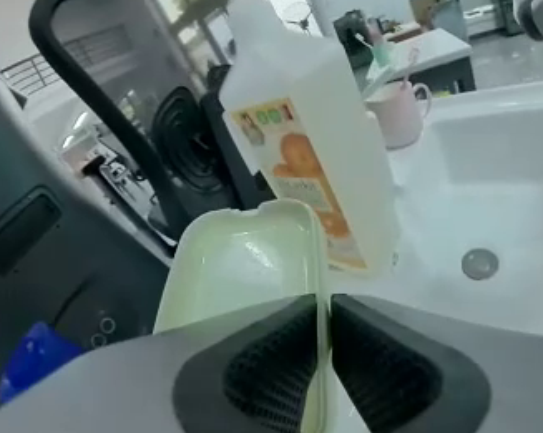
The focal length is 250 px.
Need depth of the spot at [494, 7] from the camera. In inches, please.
84.1
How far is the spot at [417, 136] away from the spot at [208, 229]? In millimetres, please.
394
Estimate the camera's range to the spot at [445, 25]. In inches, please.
98.1
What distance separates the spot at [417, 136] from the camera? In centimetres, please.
37.9
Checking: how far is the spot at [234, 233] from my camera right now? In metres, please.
0.163
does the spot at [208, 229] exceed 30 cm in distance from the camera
No
